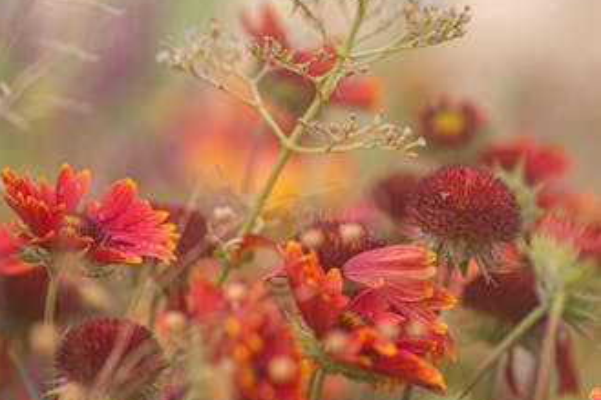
The green stem near (309, 112) is at a depth of 41 centimeters.
The Euclidean distance from the seed head near (464, 212) to the green stem near (309, 112) measures 5 centimeters.
When the surface at (463, 236) and the surface at (523, 154) are compared by distance to the camera, the closer is the surface at (463, 236).
The vector from the surface at (463, 236) to the surface at (523, 154) has a length of 8 centimeters.
The seed head near (464, 212) has a depth from the camera of 42 centimeters.
The surface at (2, 260) is at a depth of 46 centimeters.
The estimated depth of the surface at (463, 249) from the camera is 42 centimeters.
